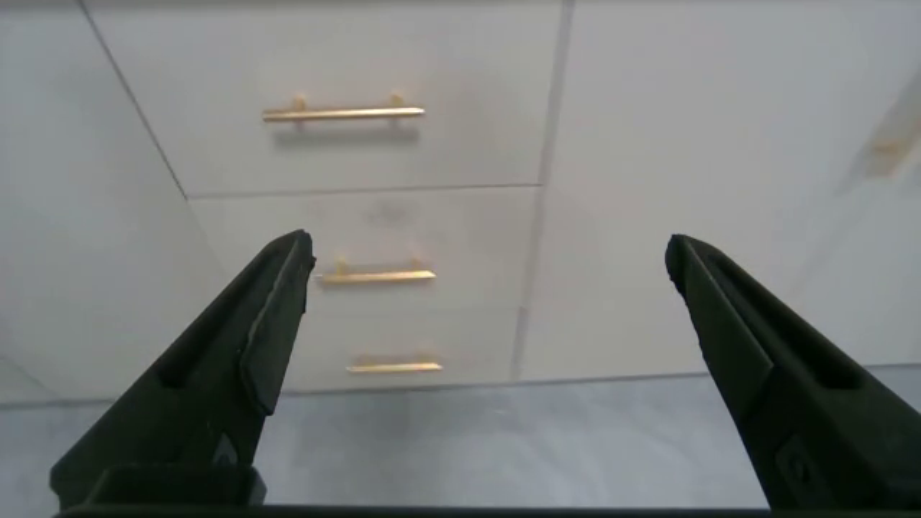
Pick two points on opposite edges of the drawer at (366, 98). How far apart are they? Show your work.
True size ≈ 41.5 cm
Endpoints: (137, 98), (547, 98)
Apparent size = 547 - 137 = 410 px
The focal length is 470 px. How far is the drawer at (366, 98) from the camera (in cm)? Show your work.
Depth = focal length · true size / apparent size = 470 · 41.5 / 410 = 47.6 cm
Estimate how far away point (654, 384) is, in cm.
97.0
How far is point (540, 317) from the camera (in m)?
0.774
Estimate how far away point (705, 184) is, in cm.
61.1
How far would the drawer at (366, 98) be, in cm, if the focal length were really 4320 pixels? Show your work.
Depth = focal length · true size / apparent size = 4320 · 41.5 / 410 = 437.3 cm
